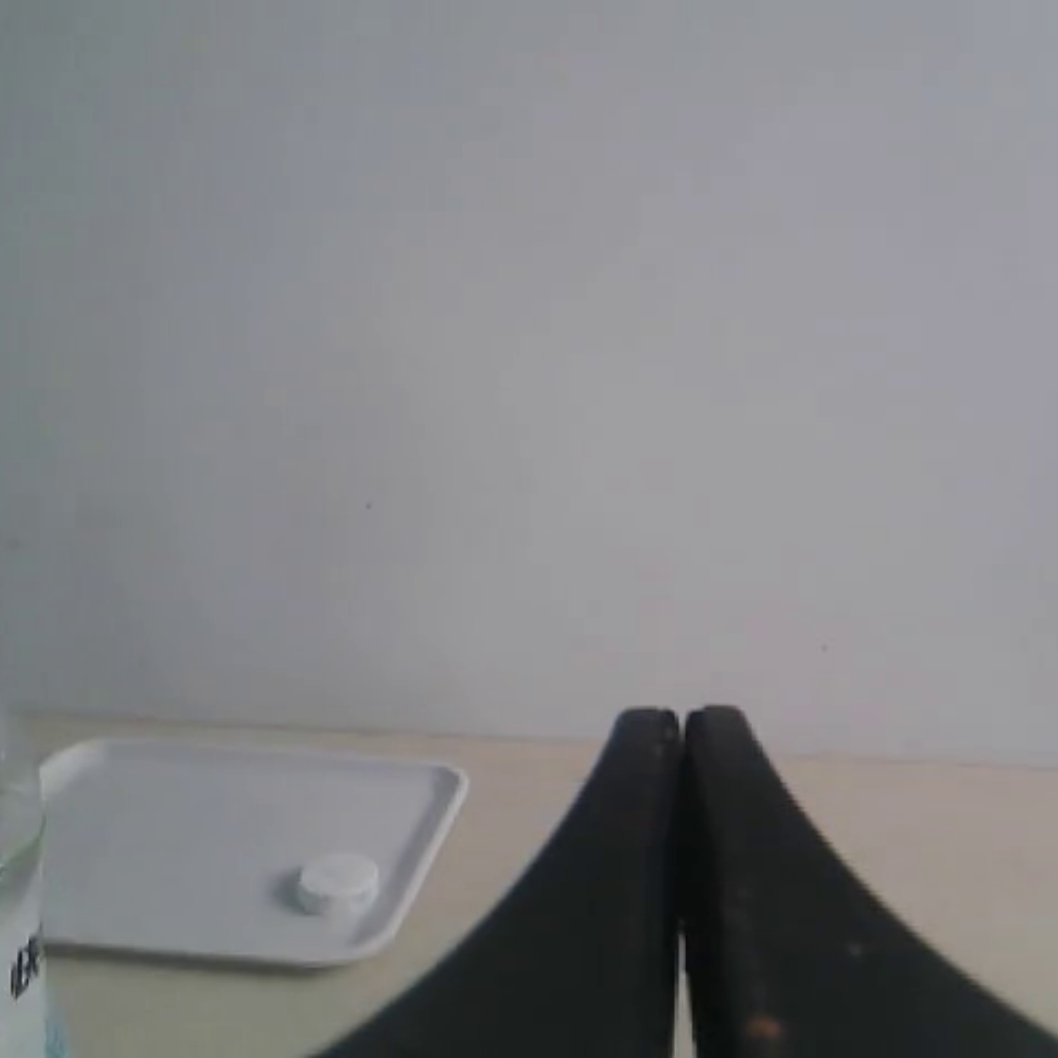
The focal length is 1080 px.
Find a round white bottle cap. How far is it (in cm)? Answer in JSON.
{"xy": [338, 882], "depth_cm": 57.2}
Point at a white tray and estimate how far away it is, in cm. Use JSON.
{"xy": [181, 838], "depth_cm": 61.3}
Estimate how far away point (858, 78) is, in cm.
63.0
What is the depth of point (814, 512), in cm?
70.0
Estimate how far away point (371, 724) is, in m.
0.753
